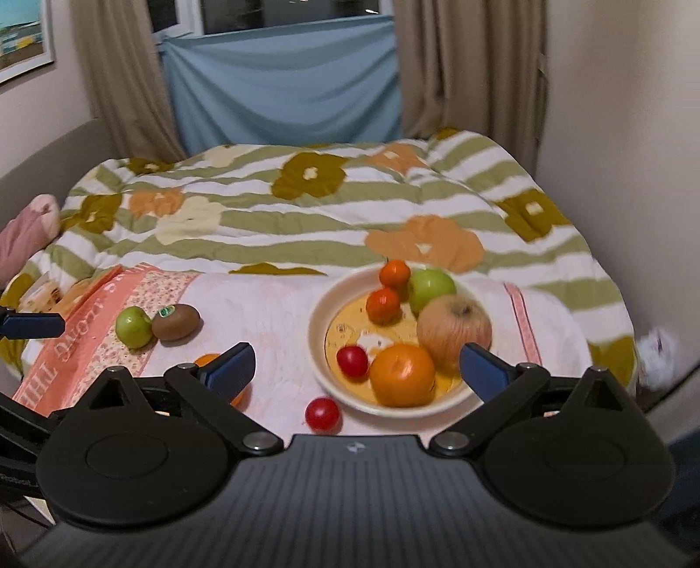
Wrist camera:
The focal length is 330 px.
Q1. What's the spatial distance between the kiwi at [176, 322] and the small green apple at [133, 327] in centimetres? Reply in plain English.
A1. Around 6.2 centimetres.

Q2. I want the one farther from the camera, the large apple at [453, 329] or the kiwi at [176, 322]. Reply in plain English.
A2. The kiwi is farther.

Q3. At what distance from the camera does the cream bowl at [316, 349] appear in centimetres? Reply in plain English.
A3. Close to 32.1 centimetres.

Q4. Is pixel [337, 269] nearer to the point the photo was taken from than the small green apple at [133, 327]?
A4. no

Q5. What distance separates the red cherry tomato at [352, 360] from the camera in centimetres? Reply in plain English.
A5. About 30.1 centimetres.

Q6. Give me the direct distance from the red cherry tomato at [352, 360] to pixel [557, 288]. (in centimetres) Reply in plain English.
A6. roughly 50.7 centimetres

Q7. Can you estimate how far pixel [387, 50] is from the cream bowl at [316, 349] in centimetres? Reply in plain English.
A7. About 137.2 centimetres.

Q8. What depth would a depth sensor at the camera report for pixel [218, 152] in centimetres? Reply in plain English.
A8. It's about 124.8 centimetres away.

